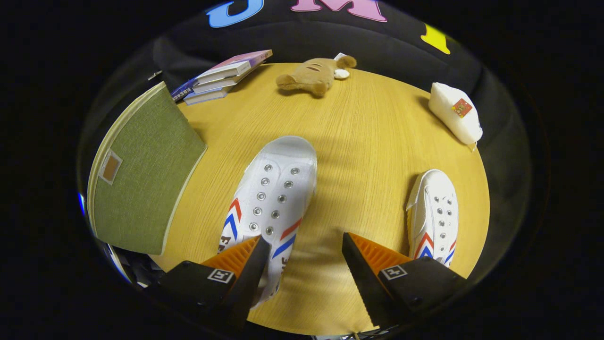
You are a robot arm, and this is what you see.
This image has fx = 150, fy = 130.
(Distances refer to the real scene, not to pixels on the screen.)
* **pixel (366, 157) → pixel (339, 225) length:** 126 mm
* **more distant: pixel (366, 157) or pixel (275, 98):** pixel (275, 98)
* **pixel (329, 279) / pixel (247, 152) distance:** 248 mm
* **Euclidean distance pixel (419, 153) to pixel (378, 72):** 502 mm
* **farther-by pixel (378, 72) vs pixel (247, 152):** 205 mm
* **depth at pixel (419, 153):** 230 mm
* **pixel (339, 225) distance from lens:** 183 mm
